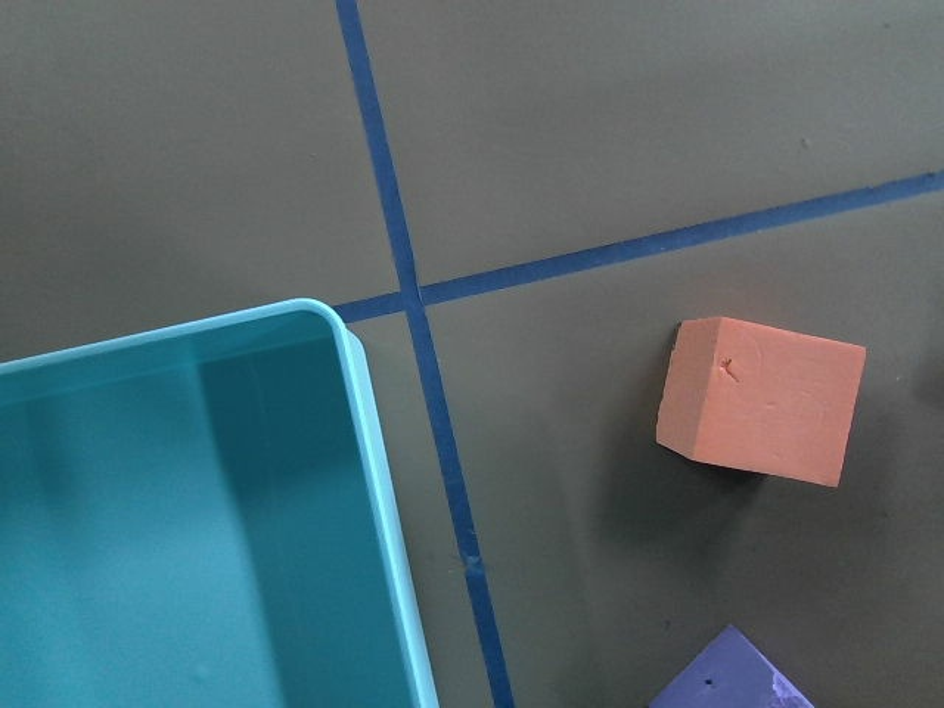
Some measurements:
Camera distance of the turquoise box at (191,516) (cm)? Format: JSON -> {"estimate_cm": 33.7}
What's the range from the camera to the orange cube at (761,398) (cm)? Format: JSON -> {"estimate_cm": 28.8}
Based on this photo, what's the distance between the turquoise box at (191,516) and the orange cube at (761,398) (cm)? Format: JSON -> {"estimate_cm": 27.1}
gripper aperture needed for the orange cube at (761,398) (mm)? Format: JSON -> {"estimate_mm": 82}
